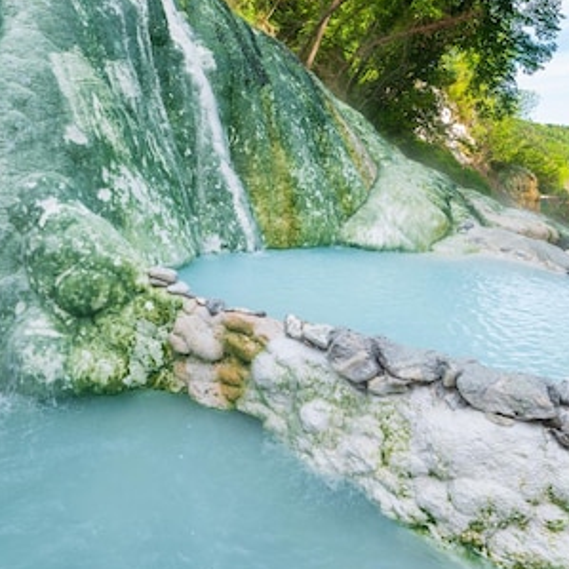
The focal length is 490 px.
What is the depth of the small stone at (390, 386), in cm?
352.3
